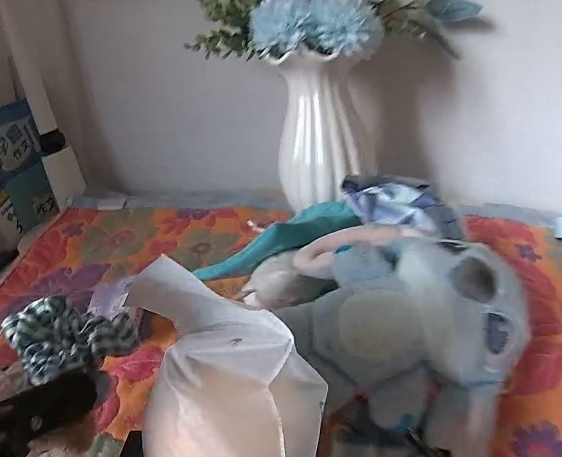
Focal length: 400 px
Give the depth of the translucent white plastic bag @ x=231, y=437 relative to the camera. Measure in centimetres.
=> 8.3
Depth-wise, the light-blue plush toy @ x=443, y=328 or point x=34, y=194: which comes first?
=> light-blue plush toy @ x=443, y=328
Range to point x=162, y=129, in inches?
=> 20.2
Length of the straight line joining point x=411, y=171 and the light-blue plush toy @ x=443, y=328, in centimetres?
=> 34.4
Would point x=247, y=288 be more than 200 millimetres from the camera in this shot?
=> yes
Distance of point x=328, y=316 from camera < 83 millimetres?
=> no
